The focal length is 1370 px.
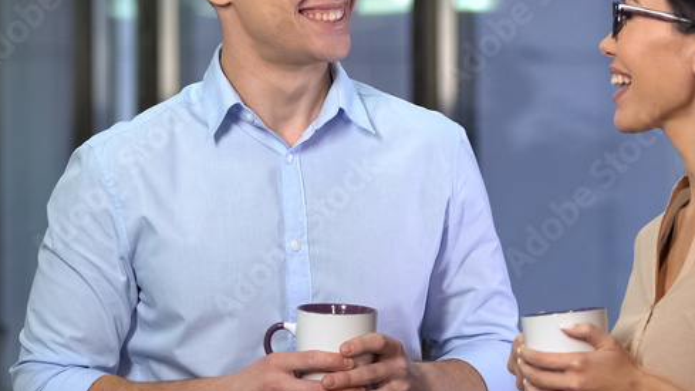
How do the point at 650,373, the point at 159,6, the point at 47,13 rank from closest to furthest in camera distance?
the point at 650,373 < the point at 159,6 < the point at 47,13

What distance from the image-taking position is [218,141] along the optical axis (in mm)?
1735

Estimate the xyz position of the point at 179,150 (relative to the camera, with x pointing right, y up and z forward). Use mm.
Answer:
(-209, 57, 1720)

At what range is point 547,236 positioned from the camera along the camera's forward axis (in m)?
4.00

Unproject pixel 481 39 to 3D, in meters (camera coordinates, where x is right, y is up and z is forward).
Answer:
(0.42, 0.49, 4.27)

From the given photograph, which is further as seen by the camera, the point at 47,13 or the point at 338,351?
the point at 47,13

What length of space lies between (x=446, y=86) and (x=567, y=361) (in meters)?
2.95

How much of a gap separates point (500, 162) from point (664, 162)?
0.70 m

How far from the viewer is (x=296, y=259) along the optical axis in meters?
1.69

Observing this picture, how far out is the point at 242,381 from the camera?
1.52m

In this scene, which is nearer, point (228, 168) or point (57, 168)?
point (228, 168)

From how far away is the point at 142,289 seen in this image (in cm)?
169

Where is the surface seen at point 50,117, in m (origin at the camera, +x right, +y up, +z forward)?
(-1.50, 0.40, 6.98)

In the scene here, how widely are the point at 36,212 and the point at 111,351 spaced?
562cm

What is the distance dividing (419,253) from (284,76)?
0.93 feet

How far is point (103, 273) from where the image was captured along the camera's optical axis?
1660mm

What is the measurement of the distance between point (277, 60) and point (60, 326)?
0.42 meters

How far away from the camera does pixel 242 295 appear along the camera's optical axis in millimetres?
1665

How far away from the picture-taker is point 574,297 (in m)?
3.92

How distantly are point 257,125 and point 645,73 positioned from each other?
1.66ft

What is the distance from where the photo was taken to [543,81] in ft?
13.3

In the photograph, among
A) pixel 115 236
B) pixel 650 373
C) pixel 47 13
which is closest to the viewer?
pixel 650 373

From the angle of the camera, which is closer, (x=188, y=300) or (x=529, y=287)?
(x=188, y=300)
